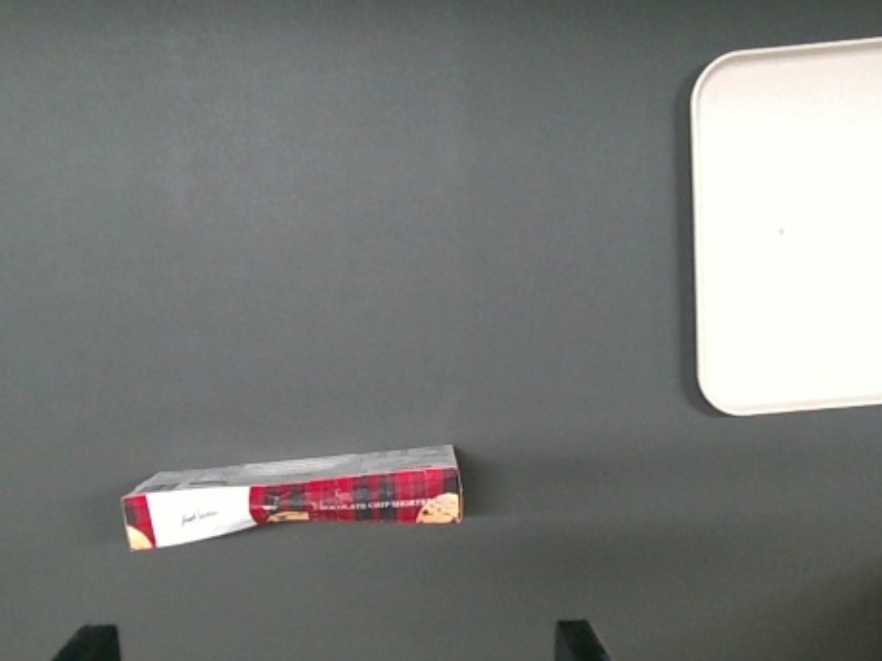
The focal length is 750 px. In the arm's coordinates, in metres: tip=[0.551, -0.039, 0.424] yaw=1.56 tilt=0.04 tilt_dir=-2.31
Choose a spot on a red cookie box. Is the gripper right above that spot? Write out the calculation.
Red cookie box: at (292, 499)
Where the gripper would land: (385, 379)
Error right in the picture ≈ -0.061 m
Error up in the picture ≈ -0.070 m
Picture right, in the arm's axes = (cos(yaw), sin(yaw)) = (cos(1.56), sin(1.56)) = (0.011, 1.000)
Picture up, in the arm's axes = (-sin(yaw), cos(yaw)) = (-1.000, 0.011)
Move = error right * picture right + error up * picture up = -0.061 * (0.011, 1.000) + (-0.070) * (-1.000, 0.011) = (0.069, -0.062) m
Goal = tip + move = (0.551, -0.039) + (0.069, -0.062) = (0.620, -0.101) m
Length of the move = sqrt(0.069^2 + (-0.062)^2) = 0.093 m
Lined up (within 0.02 m)? 0.093 >= 0.02, so no
